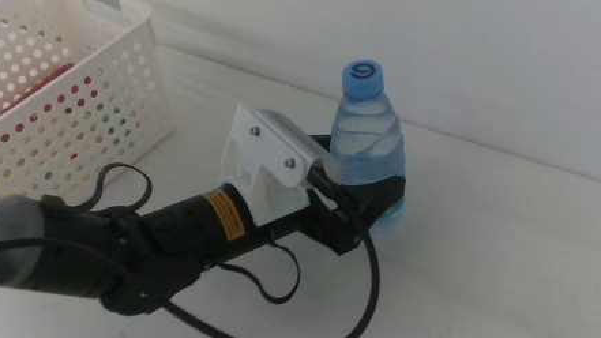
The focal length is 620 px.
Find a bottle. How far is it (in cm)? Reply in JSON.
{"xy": [365, 130], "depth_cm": 47.5}
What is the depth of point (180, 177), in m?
0.66
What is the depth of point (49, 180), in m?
0.58
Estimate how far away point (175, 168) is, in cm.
66.3
